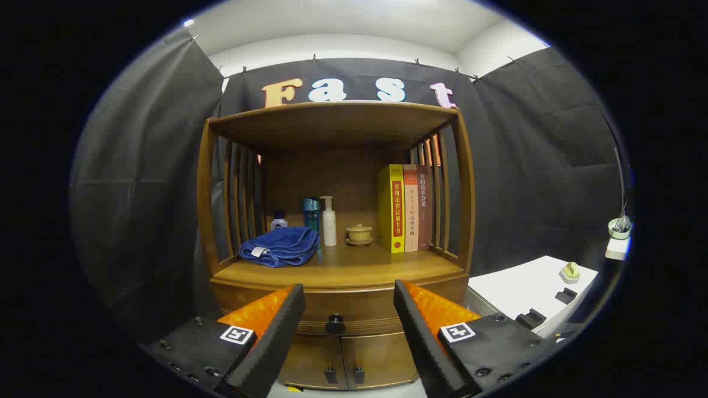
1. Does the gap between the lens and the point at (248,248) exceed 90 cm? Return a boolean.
false
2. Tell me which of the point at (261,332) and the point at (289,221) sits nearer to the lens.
the point at (261,332)
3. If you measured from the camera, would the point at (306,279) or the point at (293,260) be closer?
the point at (306,279)
